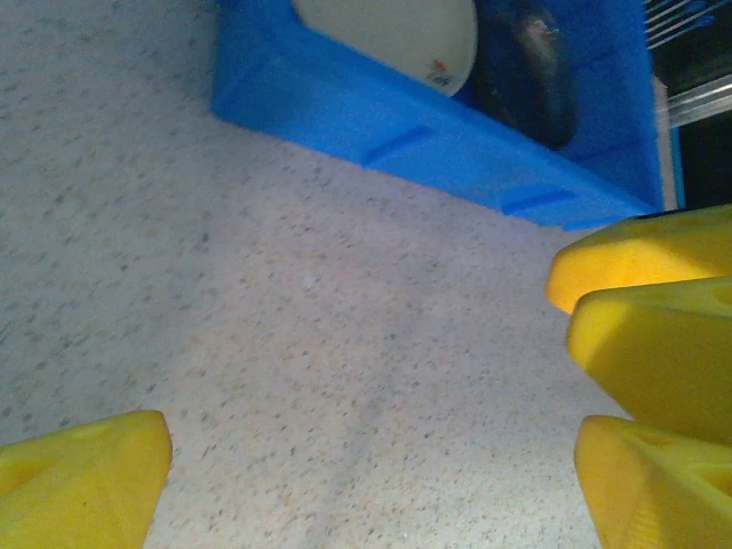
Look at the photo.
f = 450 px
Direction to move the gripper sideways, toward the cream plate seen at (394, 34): right.
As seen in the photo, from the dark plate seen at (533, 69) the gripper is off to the left.
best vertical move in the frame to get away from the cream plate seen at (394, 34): down
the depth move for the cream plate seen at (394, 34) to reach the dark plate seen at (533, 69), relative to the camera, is farther
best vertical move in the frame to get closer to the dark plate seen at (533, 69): up
